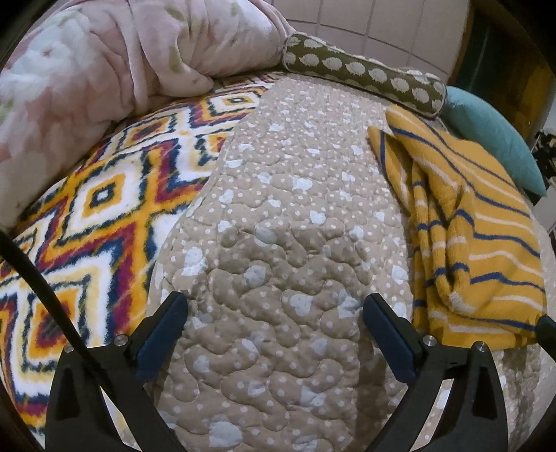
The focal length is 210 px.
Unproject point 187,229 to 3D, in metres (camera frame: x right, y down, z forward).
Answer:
(-0.057, -0.002, 0.131)

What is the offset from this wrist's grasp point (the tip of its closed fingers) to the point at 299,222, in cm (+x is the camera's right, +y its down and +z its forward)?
(1.6, -4.2, 1.2)

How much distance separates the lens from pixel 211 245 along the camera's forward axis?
12.6 centimetres

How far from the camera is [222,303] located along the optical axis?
10.6 cm

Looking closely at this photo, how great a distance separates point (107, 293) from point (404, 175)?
254mm

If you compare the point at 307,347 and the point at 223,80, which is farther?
the point at 223,80

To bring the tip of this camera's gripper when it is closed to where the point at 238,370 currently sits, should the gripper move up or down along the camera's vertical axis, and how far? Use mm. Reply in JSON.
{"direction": "down", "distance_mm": 31}

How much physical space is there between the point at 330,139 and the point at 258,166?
100 millimetres

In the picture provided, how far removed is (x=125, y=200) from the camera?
0.477 feet

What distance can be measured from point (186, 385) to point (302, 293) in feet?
0.260

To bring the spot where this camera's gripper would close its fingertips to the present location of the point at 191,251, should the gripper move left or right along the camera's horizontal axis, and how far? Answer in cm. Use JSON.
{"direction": "left", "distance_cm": 5.1}

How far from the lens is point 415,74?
306 millimetres

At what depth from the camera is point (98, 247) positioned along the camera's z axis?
0.392 feet

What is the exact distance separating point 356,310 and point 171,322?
9.8 cm

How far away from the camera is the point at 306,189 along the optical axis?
0.163 m

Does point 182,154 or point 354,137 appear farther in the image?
point 354,137

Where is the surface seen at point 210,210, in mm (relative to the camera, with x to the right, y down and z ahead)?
(-45, -16, 142)

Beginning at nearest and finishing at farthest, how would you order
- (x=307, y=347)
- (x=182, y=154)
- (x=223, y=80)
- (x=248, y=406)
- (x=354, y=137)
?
(x=248, y=406) → (x=307, y=347) → (x=182, y=154) → (x=354, y=137) → (x=223, y=80)

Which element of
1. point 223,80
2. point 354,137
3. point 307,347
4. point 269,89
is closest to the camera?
point 307,347

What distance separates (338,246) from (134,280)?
13.4 centimetres

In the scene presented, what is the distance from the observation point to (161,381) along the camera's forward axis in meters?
0.074

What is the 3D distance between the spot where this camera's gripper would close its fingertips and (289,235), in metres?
0.035

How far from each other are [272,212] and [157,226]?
0.271 ft

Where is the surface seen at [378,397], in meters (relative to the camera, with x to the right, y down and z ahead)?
(0.055, 0.088, 0.080)

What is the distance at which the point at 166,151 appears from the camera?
0.181 meters

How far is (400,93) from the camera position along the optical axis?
1.124 ft

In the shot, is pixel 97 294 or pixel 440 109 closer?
pixel 97 294
